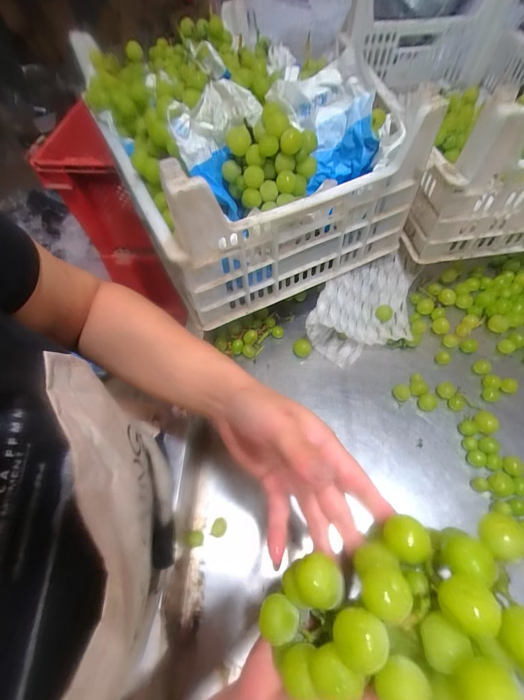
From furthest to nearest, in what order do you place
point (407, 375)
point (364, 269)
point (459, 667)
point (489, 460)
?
point (364, 269) > point (407, 375) > point (489, 460) > point (459, 667)

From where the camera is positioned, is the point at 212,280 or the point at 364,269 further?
the point at 364,269

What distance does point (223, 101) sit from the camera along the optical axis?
18.06 inches

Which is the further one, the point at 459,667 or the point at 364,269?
the point at 364,269

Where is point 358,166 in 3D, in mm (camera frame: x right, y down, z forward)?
(149, -283, 508)

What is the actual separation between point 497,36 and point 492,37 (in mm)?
12

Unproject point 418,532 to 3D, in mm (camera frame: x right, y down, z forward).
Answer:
(94, 109, 200)

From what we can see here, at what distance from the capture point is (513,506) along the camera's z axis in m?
0.412

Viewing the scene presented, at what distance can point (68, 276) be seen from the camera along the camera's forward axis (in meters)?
0.292

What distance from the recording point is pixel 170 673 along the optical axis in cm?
36.1

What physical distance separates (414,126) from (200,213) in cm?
27.3

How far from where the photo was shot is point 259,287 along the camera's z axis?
500 mm

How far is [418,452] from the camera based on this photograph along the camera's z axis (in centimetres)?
46.8

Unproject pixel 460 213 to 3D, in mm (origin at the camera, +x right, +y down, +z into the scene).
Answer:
(291, -199, 483)

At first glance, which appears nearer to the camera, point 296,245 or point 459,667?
point 459,667

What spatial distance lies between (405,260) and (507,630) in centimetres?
56.5

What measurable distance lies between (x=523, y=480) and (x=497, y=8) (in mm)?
965

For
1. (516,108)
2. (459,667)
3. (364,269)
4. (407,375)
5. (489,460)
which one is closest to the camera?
(459,667)

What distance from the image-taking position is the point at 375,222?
1.676ft

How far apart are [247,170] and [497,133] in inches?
11.61

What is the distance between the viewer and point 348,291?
560mm

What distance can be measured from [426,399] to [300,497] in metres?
0.337

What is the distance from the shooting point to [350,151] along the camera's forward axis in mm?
509
